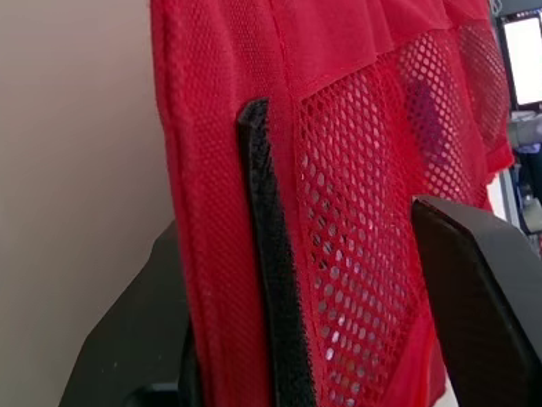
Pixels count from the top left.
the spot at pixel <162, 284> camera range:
2.7 in
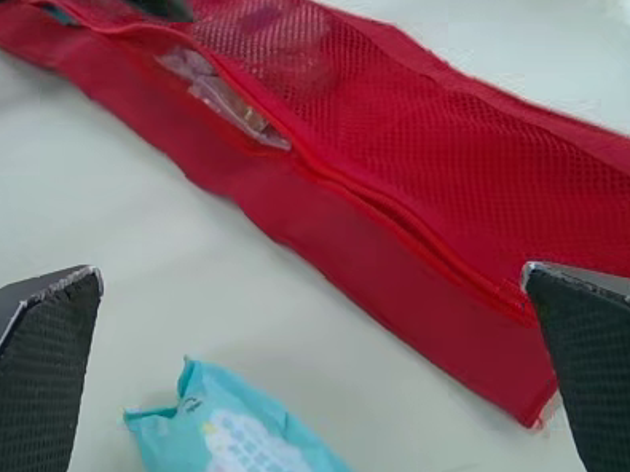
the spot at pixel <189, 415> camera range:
8.0 in
